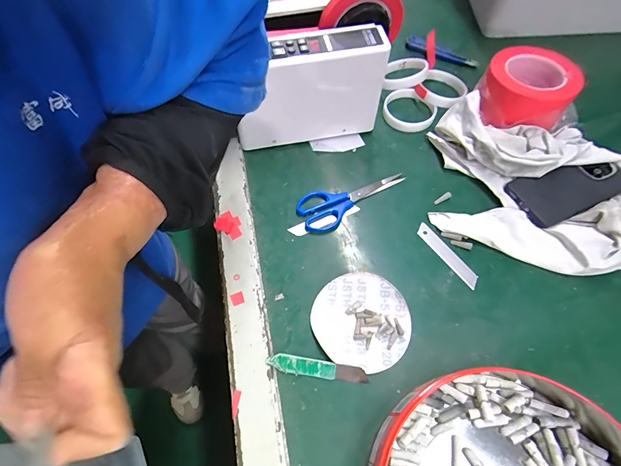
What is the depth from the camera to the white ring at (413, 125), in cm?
58.1
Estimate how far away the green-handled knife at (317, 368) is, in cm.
39.7
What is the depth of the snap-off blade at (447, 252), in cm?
46.1
